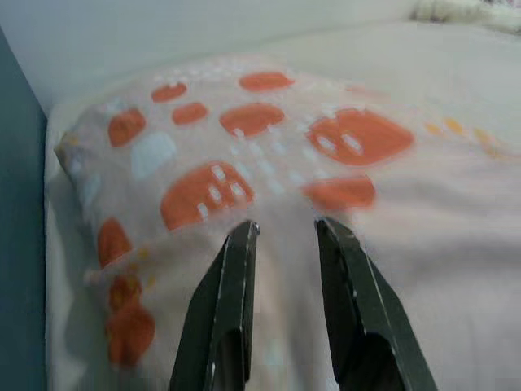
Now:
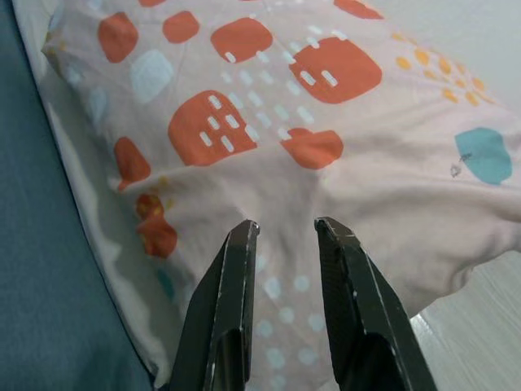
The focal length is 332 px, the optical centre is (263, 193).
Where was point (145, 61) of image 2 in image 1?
[148, 142]
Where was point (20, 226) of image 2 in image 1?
out of view
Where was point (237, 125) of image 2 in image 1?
[242, 193]
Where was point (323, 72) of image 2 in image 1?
[343, 137]
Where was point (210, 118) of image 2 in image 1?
[211, 188]
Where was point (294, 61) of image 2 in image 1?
[309, 130]
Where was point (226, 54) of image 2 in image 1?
[234, 130]
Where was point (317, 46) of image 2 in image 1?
[333, 116]
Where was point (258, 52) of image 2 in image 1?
[269, 126]
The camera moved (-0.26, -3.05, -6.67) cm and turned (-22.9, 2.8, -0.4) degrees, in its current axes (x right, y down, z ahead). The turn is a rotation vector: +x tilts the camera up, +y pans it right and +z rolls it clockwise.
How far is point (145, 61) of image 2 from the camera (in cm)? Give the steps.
Match in image 1: (148, 142)
Lens distortion: small
Corrected for the turn = (148, 142) rotated by (22.9, -2.8, 0.4) degrees = (110, -16)
Shift in y = -16 - 61 = -77 px
Pixels from centre = -16 - 193 = -209 px
Depth = (focal length × move down - pixels from centre × move ahead) / shift = (332 × (-3.05) - (-209) × (-6.67)) / (-77) = (-1012.6 - 1394.03) / (-77) = -2406.63 / (-77) = 31.3 cm
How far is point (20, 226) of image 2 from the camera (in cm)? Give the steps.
Match in image 1: out of view, so can't triangulate
Estimated depth ≈ 25.7 cm
